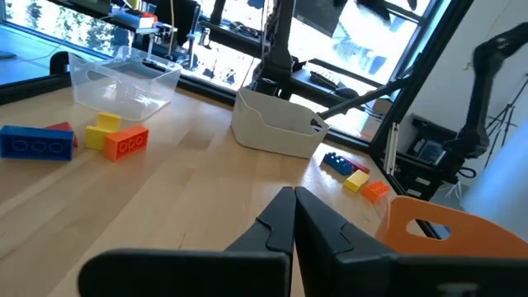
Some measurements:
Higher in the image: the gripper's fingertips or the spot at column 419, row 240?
The gripper's fingertips.
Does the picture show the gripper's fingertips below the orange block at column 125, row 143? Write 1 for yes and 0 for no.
1.
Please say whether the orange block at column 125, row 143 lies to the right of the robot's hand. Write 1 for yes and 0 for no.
0
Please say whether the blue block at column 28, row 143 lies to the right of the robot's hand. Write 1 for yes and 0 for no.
0
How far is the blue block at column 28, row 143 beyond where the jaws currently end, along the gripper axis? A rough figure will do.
8 in.
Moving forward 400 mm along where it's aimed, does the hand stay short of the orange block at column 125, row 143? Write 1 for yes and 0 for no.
0
